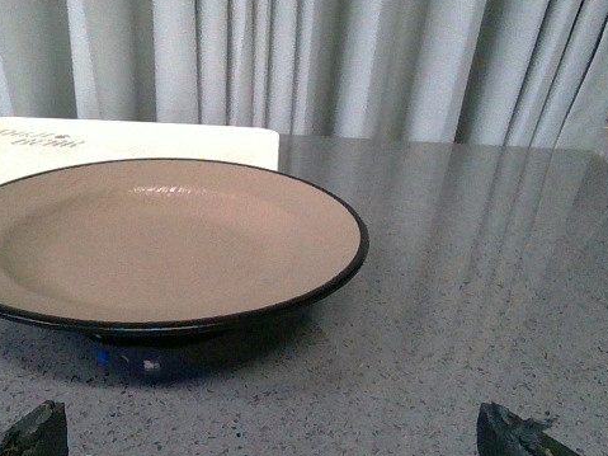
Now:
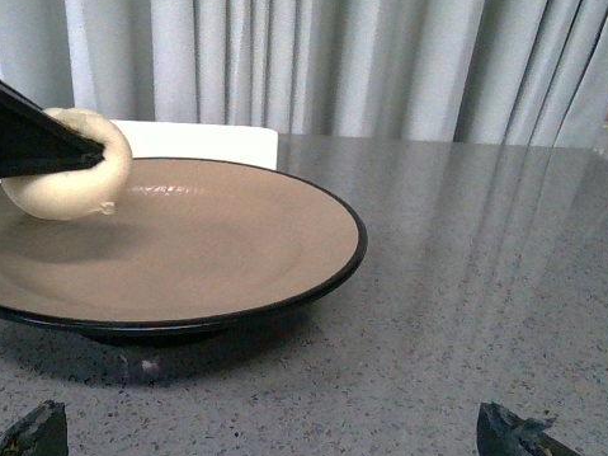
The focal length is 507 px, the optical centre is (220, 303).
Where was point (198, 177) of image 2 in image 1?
[200, 178]
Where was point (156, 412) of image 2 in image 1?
[159, 412]
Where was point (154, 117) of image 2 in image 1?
[155, 118]
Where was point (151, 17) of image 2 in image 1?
[153, 18]
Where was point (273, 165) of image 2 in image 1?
[274, 166]
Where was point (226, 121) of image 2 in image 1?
[227, 122]
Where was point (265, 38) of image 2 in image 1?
[267, 39]
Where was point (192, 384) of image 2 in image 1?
[194, 384]
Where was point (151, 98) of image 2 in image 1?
[153, 99]
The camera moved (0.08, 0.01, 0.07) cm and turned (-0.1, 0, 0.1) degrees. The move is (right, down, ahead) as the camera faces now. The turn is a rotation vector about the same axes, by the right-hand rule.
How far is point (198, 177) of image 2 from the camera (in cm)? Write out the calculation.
In image 1: (200, 178)
Lens distortion: small
With the camera's turn undone = (200, 178) rotated by (0.1, 0, -0.1) degrees = (200, 177)
Shift in x = 200 - 198 = 2 px, too small to triangulate
Estimated depth: about 35.0 cm
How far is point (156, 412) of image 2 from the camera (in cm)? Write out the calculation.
In image 1: (159, 412)
Lens distortion: small
With the camera's turn undone = (159, 412) rotated by (0.1, 0, -0.1) degrees = (159, 411)
Shift in x = 159 - 156 = 3 px, too small to triangulate
Estimated depth: about 21.0 cm
